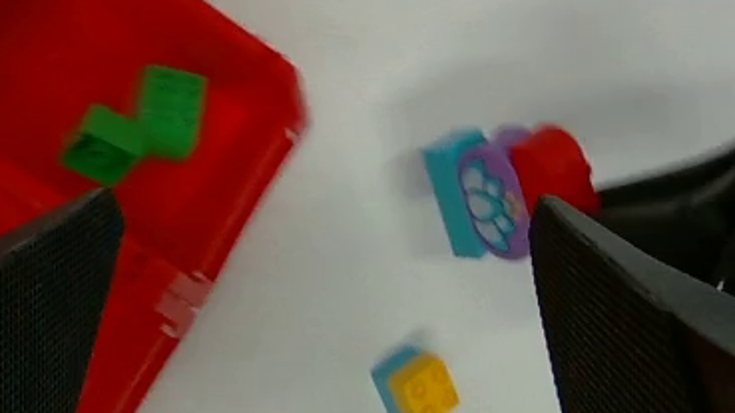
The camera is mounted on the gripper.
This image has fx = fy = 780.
* **the yellow-on-blue lego near (417, 388) z distance from camera (cm):** 45.5
* **TCP lateral offset to the yellow-on-blue lego near (417, 388) (cm; positive means right):** 4.3
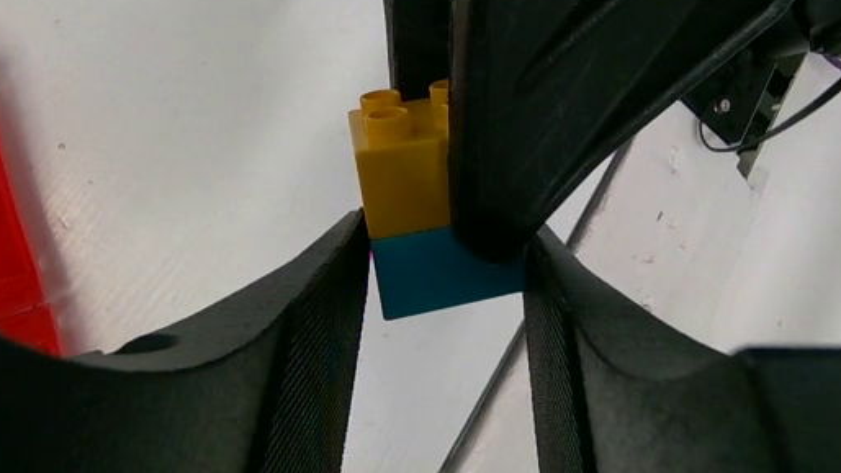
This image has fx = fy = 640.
* **the teal plastic brick near (437, 274) z distance from camera (cm):** 13.1
